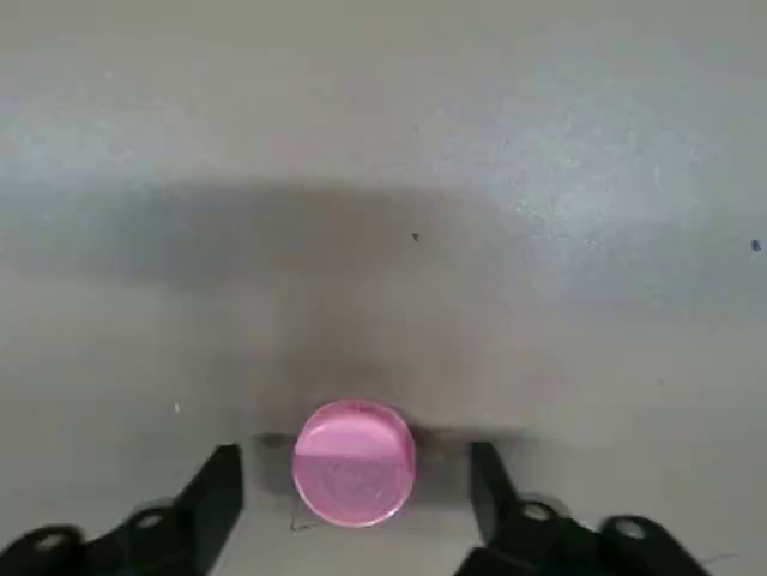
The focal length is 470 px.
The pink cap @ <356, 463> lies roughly 0.012 meters from the fingertips.
